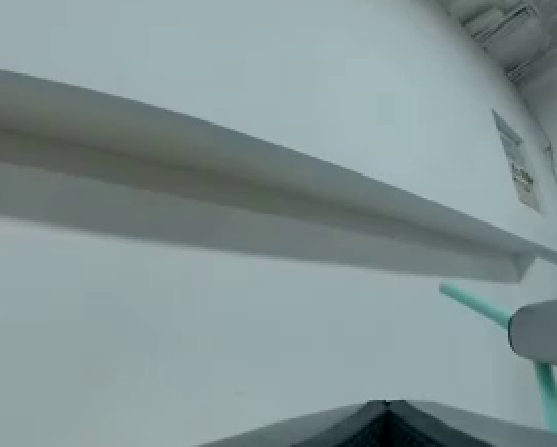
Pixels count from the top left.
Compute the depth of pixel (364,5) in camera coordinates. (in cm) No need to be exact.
101 centimetres
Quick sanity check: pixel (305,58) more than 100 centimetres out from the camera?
Nope
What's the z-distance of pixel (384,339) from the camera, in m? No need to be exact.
0.74 metres
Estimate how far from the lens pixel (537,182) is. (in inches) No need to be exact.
57 inches
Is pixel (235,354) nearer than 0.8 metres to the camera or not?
Yep
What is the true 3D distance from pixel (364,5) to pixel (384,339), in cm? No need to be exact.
117 centimetres
